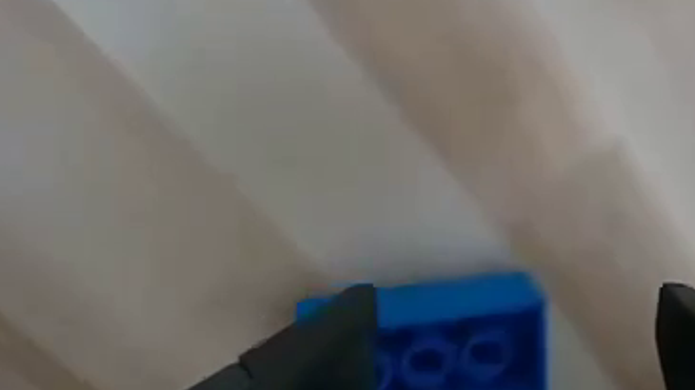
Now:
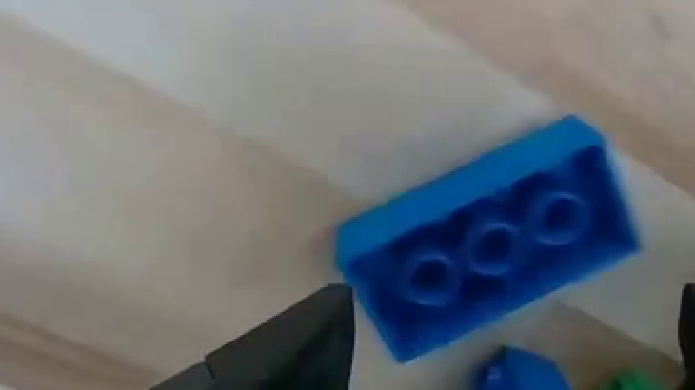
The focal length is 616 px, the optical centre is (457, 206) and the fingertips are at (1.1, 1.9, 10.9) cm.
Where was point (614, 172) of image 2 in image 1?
[543, 328]
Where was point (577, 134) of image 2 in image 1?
[525, 287]
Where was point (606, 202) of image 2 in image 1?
[529, 353]
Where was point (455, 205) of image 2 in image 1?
[405, 320]
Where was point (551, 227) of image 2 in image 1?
[478, 360]
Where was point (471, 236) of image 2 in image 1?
[411, 348]
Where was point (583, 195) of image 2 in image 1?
[511, 343]
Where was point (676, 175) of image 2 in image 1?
[592, 343]
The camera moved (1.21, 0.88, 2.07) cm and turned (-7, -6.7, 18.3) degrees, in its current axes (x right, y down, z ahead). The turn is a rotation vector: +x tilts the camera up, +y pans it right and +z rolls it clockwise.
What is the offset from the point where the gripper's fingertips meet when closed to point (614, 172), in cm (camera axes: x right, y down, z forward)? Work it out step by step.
Same point in image 1: (543, 328)
Lens distortion: small
Without the rotation = (543, 328) rotated by (7, 6.7, -18.3) degrees = (638, 210)
Shift in y = 210 - 172 = 38 px
Pixels from centre = 210 - 206 = 4 px
Depth = (focal length * move down - pixels from centre * move ahead) / shift = (616 * 0.88 - 4 * 2.07) / 38 = (542.08 - 8.28) / 38 = 533.8 / 38 = 14.0 cm
Right of the camera = (x - centre x) * depth / focal length = (614 - 457) * 14.0 / 616 = 3.6 cm
Down from the camera = (y - centre y) * depth / focal length = (172 - 206) * 14.0 / 616 = -0.8 cm
From the fingertips = (right, down, depth) - fingertips = (3.6, -0.8, 14.0) - (1.1, 1.9, 10.9) = (2.5, -2.7, 3.1) cm
Between the fingers? no
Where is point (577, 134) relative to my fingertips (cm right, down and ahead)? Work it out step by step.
Same point in image 1: (525, 287)
Lens distortion: small
Without the rotation = (525, 287) rotated by (7, 6.7, -18.3) degrees = (608, 176)
Shift in y = 176 - 134 = 42 px
Pixels from centre = 176 - 206 = -30 px
Depth = (focal length * move down - pixels from centre * move ahead) / shift = (616 * 0.88 - (-30) * 2.07) / 42 = (542.08 - (-62.1)) / 42 = 604.18 / 42 = 14.4 cm
Right of the camera = (x - centre x) * depth / focal length = (577 - 457) * 14.4 / 616 = 2.8 cm
Down from the camera = (y - centre y) * depth / focal length = (134 - 206) * 14.4 / 616 = -1.7 cm
From the fingertips = (right, down, depth) - fingertips = (2.8, -1.7, 14.4) - (1.1, 1.9, 10.9) = (1.7, -3.6, 3.5) cm
Between the fingers? no
